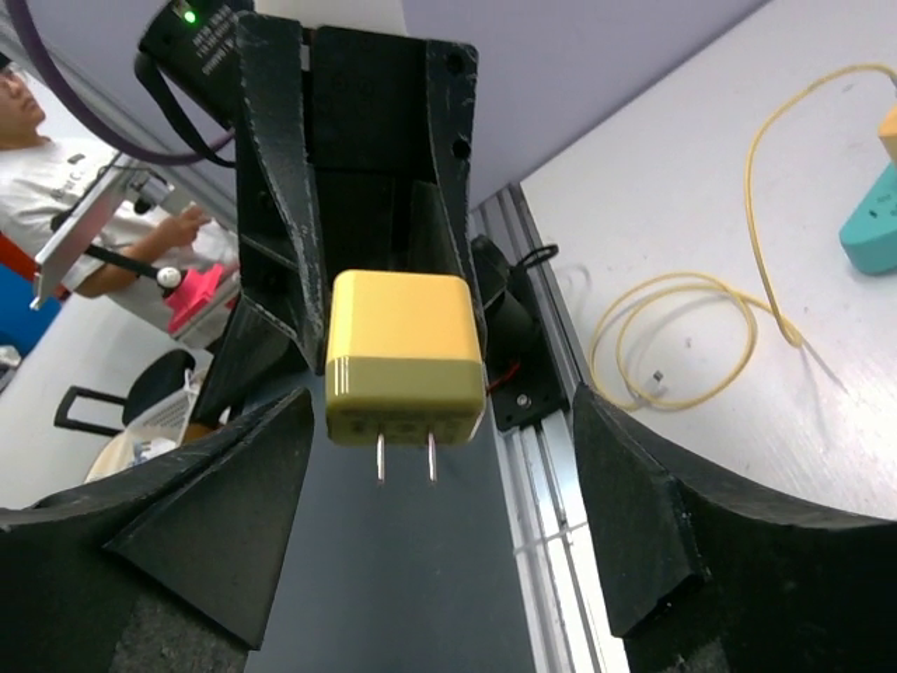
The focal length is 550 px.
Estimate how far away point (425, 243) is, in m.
0.206
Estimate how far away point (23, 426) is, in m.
1.862
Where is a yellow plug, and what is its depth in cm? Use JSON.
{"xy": [407, 382], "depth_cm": 13.6}
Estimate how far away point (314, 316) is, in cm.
15.9
